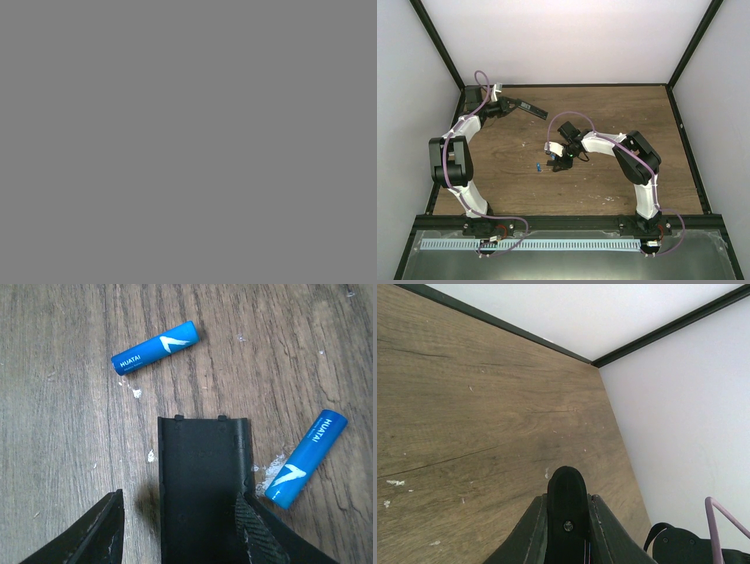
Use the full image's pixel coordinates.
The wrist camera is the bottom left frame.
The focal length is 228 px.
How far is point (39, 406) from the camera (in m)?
0.12
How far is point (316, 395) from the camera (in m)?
0.10
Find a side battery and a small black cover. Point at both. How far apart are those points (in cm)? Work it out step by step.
Side battery: pixel (306, 459), depth: about 8.8 cm
Small black cover: pixel (201, 476), depth: about 10.0 cm
Difference across the image: about 4.1 cm
Depth difference = 10.0 - 8.8 = 1.2 cm
Total distance = sqrt(difference across the image^2 + depth difference^2) = sqrt(4.1^2 + 1.2^2) = 4.3 cm
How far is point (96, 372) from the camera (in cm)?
12.0
